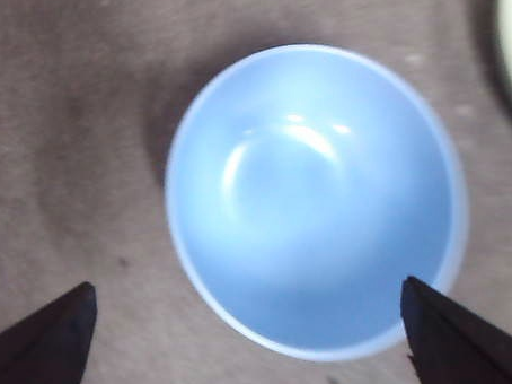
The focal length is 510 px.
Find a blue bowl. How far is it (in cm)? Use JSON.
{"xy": [316, 186], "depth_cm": 27.3}
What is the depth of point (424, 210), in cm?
25.3
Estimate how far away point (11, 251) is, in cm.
24.4
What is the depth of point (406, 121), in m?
0.25
